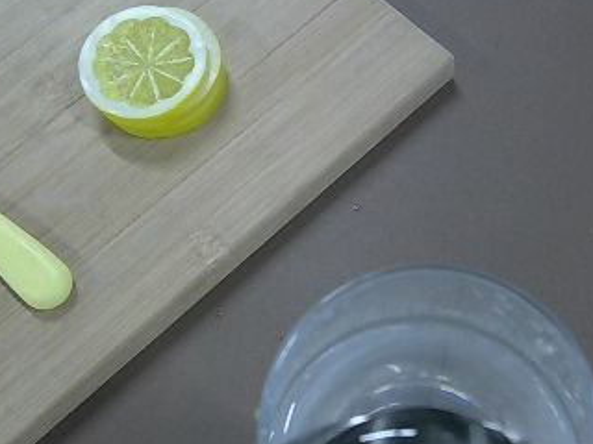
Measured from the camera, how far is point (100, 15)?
1.412ft

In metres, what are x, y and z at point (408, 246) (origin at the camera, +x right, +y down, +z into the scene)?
(0.050, 0.011, 0.379)

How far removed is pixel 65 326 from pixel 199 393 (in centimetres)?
6.2

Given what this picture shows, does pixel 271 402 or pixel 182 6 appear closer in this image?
pixel 271 402

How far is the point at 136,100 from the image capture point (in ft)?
1.256

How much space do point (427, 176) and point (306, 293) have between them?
7.8cm

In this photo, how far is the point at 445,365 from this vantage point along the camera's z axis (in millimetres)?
179

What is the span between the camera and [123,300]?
365mm

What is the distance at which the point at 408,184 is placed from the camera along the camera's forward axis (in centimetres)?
39.2

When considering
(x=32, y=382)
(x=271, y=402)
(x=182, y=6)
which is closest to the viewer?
(x=271, y=402)

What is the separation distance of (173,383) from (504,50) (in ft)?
0.726

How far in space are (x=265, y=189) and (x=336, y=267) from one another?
0.151 feet

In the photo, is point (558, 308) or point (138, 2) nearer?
point (558, 308)

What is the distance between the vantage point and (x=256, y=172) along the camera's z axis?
15.15 inches

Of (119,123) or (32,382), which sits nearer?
(32,382)

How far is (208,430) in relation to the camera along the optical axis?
353 mm

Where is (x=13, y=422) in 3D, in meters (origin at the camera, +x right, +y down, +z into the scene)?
(-0.114, 0.081, 0.348)

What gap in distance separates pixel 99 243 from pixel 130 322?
0.131 feet

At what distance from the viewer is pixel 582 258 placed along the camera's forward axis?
36.8 cm

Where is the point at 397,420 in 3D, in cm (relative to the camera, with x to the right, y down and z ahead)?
(2.2, 4.4, 18.6)

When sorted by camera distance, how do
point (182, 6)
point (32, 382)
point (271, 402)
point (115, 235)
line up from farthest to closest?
point (182, 6) → point (115, 235) → point (32, 382) → point (271, 402)

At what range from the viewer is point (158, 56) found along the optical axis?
0.392m

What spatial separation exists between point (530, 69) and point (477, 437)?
0.268 m
